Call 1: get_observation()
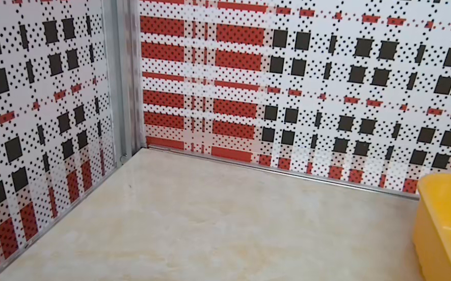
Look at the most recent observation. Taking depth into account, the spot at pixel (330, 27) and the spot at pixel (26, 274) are 43.2 centimeters apart.
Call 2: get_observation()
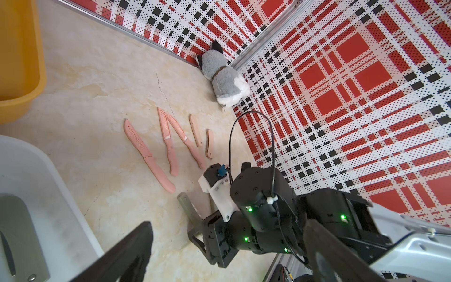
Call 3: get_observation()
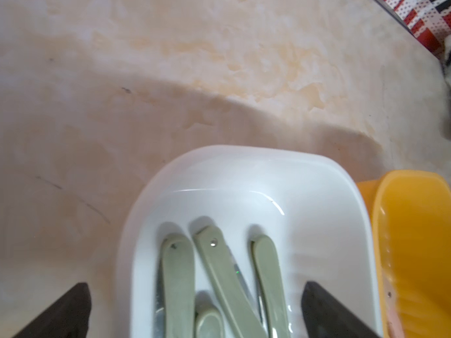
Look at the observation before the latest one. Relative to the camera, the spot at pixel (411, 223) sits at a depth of 20.5 centimeters.
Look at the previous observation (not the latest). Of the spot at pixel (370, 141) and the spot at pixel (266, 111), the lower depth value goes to the spot at pixel (370, 141).
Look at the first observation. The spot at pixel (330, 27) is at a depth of 46.0 centimeters.
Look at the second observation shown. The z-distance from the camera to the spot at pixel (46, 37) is 28.6 centimeters.
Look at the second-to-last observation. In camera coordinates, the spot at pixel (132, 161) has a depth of 30.5 centimeters.
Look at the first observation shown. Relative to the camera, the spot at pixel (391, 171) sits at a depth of 51.4 centimeters.
